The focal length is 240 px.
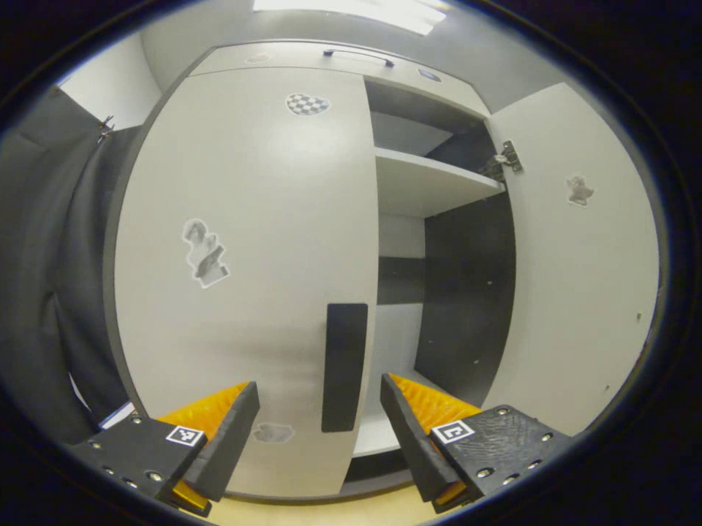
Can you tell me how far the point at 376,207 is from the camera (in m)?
0.230

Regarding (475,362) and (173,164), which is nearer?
(173,164)

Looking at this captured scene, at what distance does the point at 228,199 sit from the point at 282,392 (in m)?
0.219

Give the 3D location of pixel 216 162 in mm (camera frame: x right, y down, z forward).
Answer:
(-125, -112, 178)

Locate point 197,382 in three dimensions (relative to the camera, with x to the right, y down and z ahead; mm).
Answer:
(-145, 136, 165)

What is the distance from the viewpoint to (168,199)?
0.162 meters

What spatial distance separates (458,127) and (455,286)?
351 millimetres

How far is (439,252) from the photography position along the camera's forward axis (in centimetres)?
47.9

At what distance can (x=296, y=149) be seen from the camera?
0.204 meters

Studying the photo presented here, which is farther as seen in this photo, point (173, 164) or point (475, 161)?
point (475, 161)

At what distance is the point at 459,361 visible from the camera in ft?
1.306

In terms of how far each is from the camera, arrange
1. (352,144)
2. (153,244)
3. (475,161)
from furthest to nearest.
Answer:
(475,161) → (352,144) → (153,244)

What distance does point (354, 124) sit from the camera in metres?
0.227

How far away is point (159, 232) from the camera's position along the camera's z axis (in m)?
0.159

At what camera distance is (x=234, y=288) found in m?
0.183

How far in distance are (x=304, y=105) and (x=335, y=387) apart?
32.9cm

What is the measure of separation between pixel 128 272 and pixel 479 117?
563 mm
